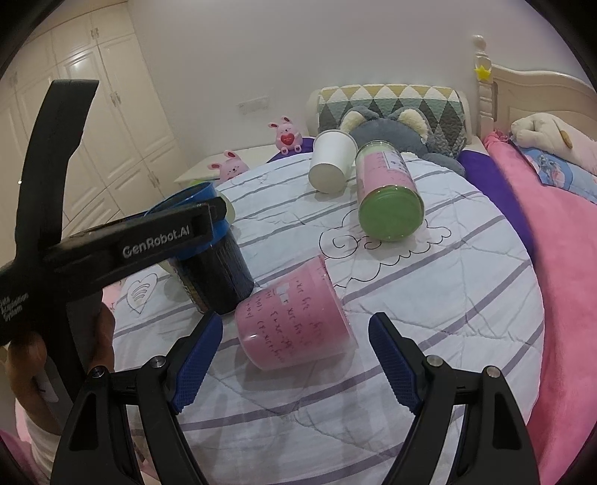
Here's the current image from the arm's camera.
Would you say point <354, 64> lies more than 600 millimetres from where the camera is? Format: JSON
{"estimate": true}

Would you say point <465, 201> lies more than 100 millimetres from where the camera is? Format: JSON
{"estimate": true}

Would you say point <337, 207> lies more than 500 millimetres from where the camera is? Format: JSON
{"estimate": false}

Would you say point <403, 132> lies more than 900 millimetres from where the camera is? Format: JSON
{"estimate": false}

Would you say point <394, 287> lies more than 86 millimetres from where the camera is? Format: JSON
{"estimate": true}

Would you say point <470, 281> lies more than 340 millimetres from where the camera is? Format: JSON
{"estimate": false}

